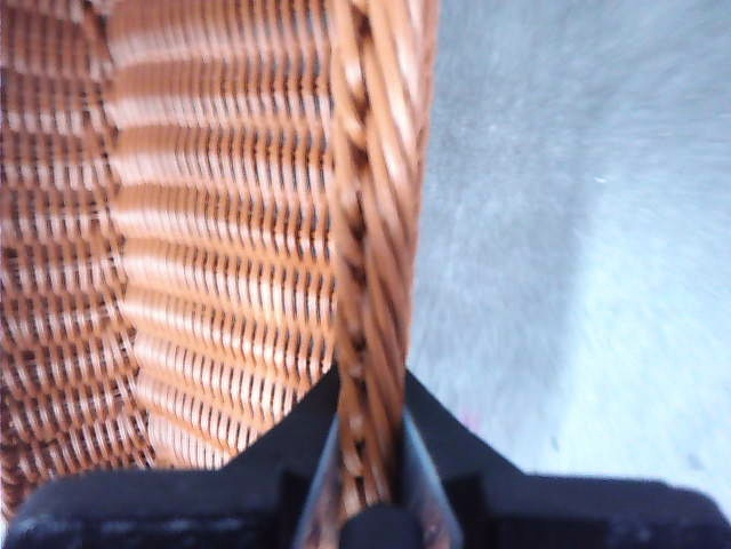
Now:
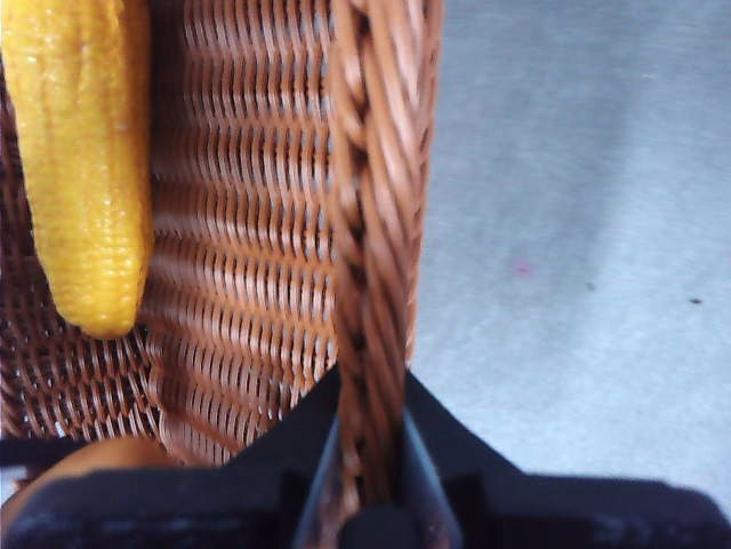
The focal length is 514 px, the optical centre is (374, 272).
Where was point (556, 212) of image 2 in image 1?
[500, 353]
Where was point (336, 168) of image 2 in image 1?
moved
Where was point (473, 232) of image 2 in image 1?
hidden
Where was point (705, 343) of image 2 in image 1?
hidden
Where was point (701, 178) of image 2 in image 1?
[688, 310]
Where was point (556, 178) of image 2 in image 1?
[495, 313]
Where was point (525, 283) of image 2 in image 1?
hidden
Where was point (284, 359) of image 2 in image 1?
moved
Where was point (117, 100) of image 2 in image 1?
out of view
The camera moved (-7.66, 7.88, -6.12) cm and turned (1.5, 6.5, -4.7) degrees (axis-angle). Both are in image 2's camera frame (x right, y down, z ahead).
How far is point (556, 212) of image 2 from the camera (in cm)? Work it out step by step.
Match in image 1: (500, 353)
Lens distortion: small
Without the rotation = (500, 353) rotated by (-1.5, -6.5, 4.7) degrees = (433, 373)
Parallax in y = 373 − 212 = 161 px
Pixels from centre = 373 − 272 = 101 px
Depth = (focal length × move down − pixels from centre × move ahead) ÷ parallax = (514 × 7.88 − 101 × (-6.12)) ÷ 161 = (4050.32 − (-618.12)) ÷ 161 = 4668.44 ÷ 161 = 29.0 cm
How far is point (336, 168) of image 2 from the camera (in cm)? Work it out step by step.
Match in image 1: it moved, so can't triangulate
Depth ≈ 9.7 cm
